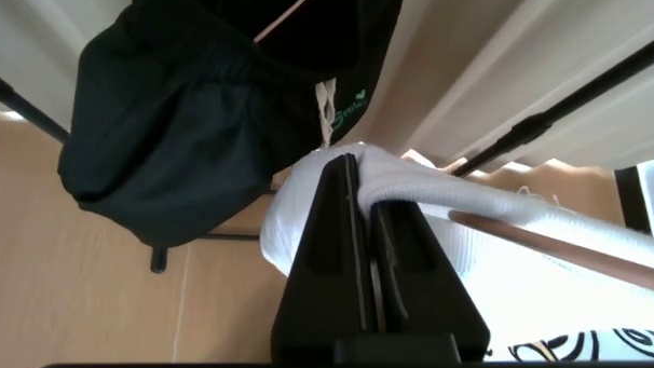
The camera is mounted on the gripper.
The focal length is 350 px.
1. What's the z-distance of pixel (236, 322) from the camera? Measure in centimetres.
111.7 centimeters
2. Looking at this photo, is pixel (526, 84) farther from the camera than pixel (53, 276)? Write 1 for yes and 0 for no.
0
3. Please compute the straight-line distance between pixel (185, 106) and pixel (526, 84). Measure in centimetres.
80.1 centimeters
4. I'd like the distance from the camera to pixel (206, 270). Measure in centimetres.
115.2 centimeters
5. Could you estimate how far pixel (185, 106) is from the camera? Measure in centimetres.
24.3 centimeters
